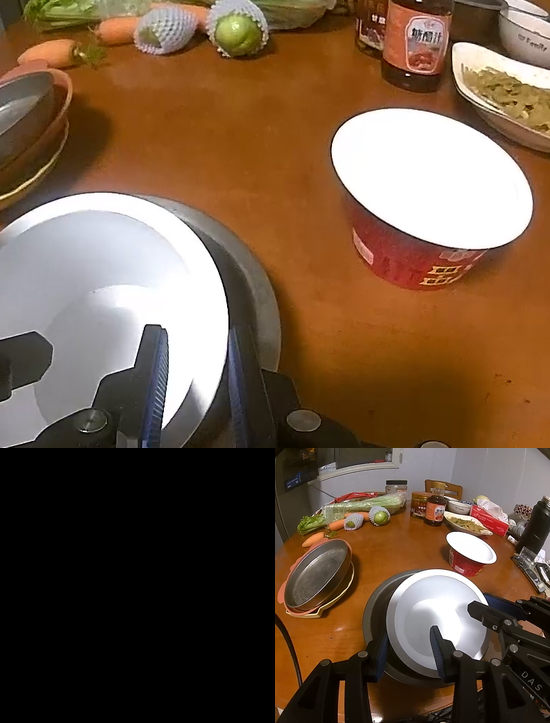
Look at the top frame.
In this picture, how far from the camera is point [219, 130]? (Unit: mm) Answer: 316 millimeters.
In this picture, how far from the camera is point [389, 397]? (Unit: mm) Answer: 176 millimeters.
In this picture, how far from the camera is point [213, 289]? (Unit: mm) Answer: 130 millimeters.
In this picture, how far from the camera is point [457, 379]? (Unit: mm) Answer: 183 millimeters.
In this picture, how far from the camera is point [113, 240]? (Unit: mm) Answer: 155 millimeters.
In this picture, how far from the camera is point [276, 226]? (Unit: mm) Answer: 248 millimeters.
